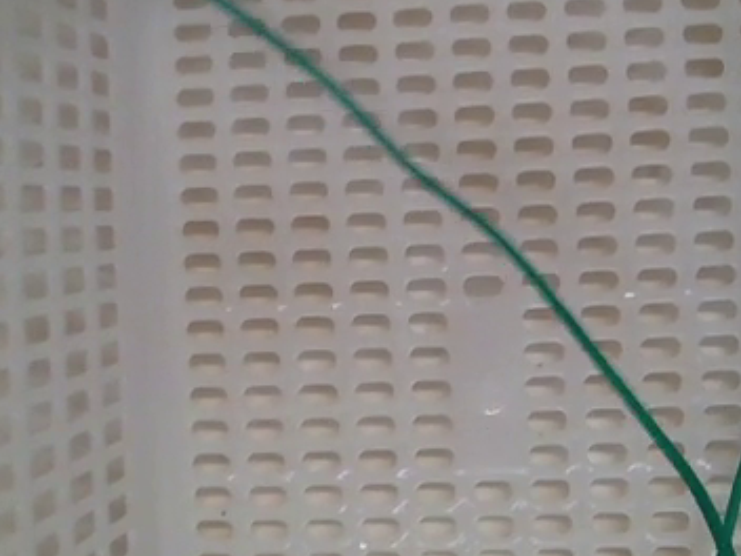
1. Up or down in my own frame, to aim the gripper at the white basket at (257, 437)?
Down
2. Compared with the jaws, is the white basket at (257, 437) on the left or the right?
Left
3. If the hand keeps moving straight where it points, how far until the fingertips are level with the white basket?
Around 11.3 centimetres
